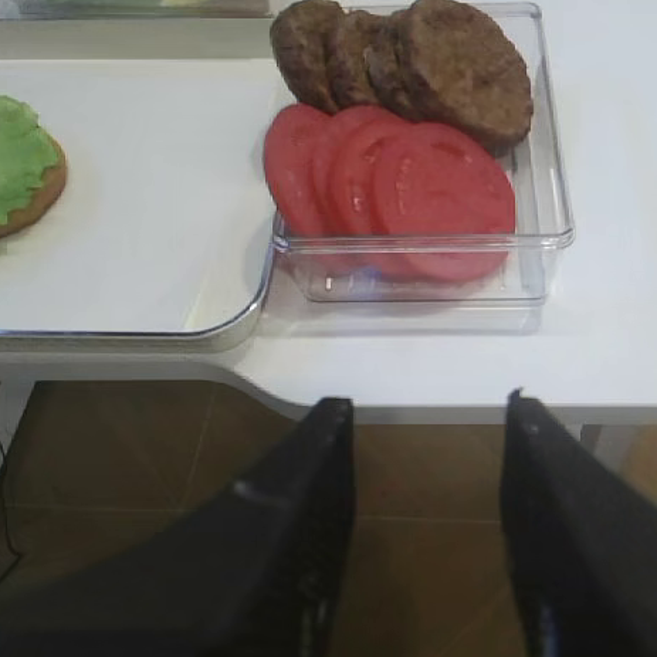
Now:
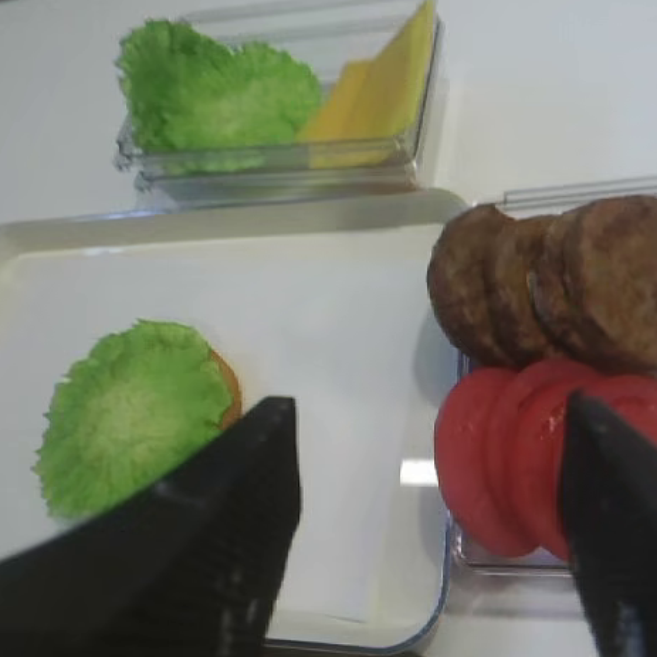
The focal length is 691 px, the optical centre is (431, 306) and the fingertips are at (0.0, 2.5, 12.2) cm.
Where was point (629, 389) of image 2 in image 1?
[448, 137]
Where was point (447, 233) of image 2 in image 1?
[294, 4]
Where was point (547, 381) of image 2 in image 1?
[376, 118]
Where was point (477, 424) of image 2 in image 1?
[305, 143]
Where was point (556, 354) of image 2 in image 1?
[386, 110]
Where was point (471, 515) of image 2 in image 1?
[294, 204]
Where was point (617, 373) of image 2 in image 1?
[439, 122]
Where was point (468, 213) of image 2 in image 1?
out of view
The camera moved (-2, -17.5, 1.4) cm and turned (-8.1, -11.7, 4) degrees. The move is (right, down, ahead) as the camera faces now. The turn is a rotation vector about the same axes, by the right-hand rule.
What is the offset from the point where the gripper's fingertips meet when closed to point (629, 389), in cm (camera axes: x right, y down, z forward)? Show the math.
In image 1: (448, 137)
Lens distortion: small
With the camera's turn undone = (448, 137) rotated by (8.1, 11.7, -4) degrees = (580, 17)
Disparity in y = 17 − 389 = -372 px
Pixels from centre = 17 − 306 = -289 px
Depth = (focal length × move down − pixels from centre × move ahead) / disparity = (691 × (-17.5) − (-289) × 1.4) / (-372) = (-12092.5 − (-404.6)) / (-372) = -11687.9 / (-372) = 31.4 cm
Right of the camera = (x − centre x) × depth / focal length = (629 − 431) × 31.4 / 691 = 9.0 cm
Down from the camera = (y − centre y) × depth / focal length = (389 − 306) × 31.4 / 691 = 3.8 cm
Offset = (right, down, depth) − fingertips = (9.0, 3.8, 31.4) − (0.0, 2.5, 12.2) = (9.0, 1.3, 19.2) cm
Would the fingertips close on that exact spot? no
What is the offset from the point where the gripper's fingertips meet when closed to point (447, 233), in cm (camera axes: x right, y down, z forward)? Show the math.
In image 1: (294, 4)
Lens distortion: small
With the camera's turn undone = (294, 4) rotated by (8.1, 11.7, -4) degrees = (407, -106)
Disparity in y = -106 − 233 = -339 px
Pixels from centre = -106 − 306 = -412 px
Depth = (focal length × move down − pixels from centre × move ahead) / disparity = (691 × (-17.5) − (-412) × 1.4) / (-339) = (-12092.5 − (-576.8)) / (-339) = -11515.7 / (-339) = 34.0 cm
Right of the camera = (x − centre x) × depth / focal length = (447 − 431) × 34.0 / 691 = 0.8 cm
Down from the camera = (y − centre y) × depth / focal length = (233 − 306) × 34.0 / 691 = -3.6 cm
Offset = (right, down, depth) − fingertips = (0.8, -3.6, 34.0) − (0.0, 2.5, 12.2) = (0.8, -6.1, 21.8) cm
Would the fingertips close on that exact spot? no
